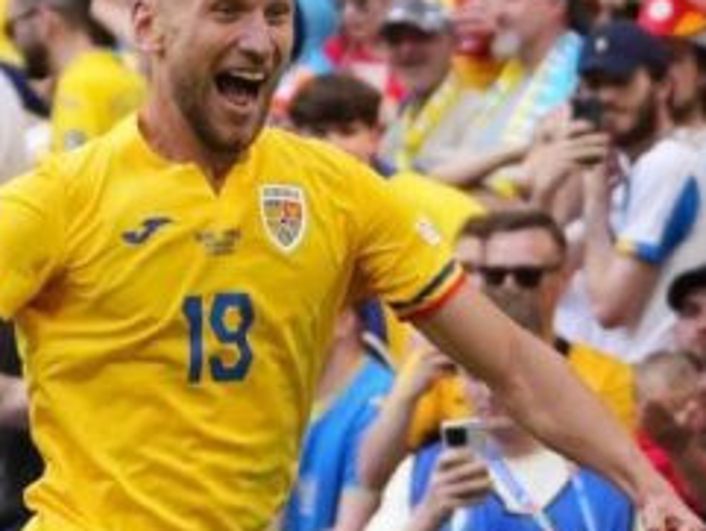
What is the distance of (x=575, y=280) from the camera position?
14.4 meters

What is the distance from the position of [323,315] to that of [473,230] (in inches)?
138

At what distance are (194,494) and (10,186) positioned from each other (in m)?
0.77

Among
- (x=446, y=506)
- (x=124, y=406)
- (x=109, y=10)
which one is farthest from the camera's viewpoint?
(x=109, y=10)

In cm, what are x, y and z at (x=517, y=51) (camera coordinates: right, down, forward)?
(62, -81, 1528)

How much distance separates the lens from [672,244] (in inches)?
553

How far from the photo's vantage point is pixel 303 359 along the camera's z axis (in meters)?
8.84

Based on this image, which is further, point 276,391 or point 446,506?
point 446,506

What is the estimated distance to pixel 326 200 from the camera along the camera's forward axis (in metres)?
8.85

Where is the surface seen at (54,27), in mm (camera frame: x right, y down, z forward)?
(-1195, -950, 16266)

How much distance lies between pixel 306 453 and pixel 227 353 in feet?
13.6

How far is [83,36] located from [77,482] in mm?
7690

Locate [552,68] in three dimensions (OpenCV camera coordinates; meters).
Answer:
(0.75, -0.74, 15.23)

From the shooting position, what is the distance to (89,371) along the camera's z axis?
8.68m

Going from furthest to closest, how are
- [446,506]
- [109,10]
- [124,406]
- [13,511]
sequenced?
[109,10] > [13,511] > [446,506] > [124,406]

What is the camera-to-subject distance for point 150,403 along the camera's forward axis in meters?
8.68

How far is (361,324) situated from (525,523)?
2.25 meters

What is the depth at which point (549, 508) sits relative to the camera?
444 inches

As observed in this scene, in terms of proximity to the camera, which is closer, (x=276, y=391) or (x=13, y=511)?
(x=276, y=391)

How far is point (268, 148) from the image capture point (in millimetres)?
8845

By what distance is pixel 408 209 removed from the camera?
8992 mm

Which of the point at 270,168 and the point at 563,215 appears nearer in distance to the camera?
the point at 270,168

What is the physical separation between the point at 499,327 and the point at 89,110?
6847 millimetres
